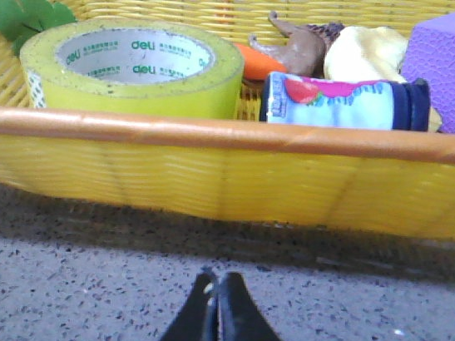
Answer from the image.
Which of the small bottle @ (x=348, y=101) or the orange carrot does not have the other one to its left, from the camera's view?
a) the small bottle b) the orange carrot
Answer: b)
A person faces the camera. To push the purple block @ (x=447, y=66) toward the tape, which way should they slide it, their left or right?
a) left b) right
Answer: b)
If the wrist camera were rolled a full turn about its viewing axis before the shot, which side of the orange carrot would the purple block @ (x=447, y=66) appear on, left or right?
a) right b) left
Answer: a)
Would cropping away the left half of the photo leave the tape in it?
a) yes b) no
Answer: b)
